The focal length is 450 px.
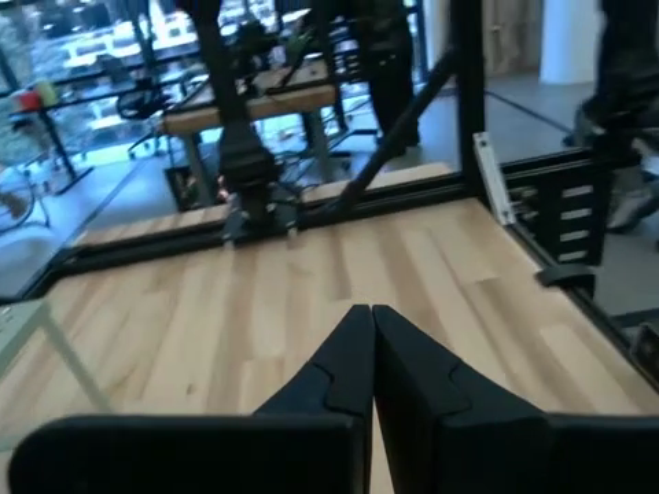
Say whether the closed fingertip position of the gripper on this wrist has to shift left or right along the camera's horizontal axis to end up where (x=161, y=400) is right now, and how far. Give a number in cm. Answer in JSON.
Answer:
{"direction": "left", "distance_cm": 19.2}

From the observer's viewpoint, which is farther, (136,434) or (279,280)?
(279,280)

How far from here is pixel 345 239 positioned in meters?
0.719

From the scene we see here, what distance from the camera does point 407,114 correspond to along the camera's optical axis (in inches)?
27.56

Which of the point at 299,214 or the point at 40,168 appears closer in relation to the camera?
the point at 299,214

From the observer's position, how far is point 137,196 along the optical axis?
3871 mm

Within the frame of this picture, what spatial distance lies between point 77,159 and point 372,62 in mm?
3945

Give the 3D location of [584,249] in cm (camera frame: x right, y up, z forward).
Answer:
(47.1, -0.4, 81.4)

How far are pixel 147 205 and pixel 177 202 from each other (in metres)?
1.015

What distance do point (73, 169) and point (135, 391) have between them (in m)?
5.014

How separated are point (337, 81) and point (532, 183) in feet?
5.070

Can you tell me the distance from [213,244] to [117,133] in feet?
15.132

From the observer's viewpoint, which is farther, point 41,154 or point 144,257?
point 41,154

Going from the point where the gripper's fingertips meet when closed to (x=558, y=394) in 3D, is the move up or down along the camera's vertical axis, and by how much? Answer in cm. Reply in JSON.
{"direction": "down", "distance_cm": 11.2}

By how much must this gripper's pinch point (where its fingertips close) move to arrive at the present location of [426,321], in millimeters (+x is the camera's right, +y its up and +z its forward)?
(101, -66, 401)

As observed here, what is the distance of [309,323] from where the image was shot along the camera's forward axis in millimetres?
548

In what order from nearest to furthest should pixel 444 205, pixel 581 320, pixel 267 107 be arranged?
pixel 581 320 → pixel 444 205 → pixel 267 107

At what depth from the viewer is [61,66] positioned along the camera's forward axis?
4356 mm

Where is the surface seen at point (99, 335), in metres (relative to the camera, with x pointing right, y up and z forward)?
(-0.316, -0.122, 0.608)

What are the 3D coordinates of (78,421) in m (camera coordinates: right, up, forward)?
(-0.020, -0.014, 0.035)

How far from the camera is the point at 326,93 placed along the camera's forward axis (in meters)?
2.063

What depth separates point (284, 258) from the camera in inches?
27.58

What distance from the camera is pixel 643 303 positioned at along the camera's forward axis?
1.683 meters

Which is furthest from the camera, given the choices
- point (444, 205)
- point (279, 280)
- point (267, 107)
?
point (267, 107)

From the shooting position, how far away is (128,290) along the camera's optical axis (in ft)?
2.323

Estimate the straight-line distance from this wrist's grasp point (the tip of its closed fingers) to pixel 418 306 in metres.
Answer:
0.440

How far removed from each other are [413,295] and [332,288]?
112 millimetres
